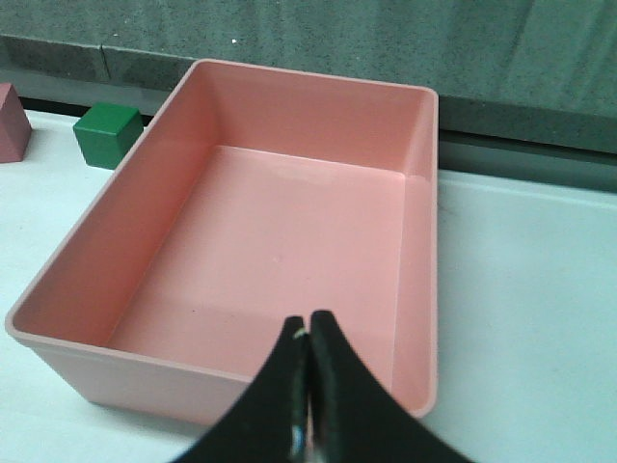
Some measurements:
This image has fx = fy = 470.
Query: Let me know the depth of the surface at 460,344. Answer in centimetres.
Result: 38.3cm
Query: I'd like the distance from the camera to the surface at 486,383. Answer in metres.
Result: 0.362m
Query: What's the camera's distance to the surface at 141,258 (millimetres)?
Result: 402mm
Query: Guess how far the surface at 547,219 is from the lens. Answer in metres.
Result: 0.487m
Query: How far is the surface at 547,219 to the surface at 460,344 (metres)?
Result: 0.189m
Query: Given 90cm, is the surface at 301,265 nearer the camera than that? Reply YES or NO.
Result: YES
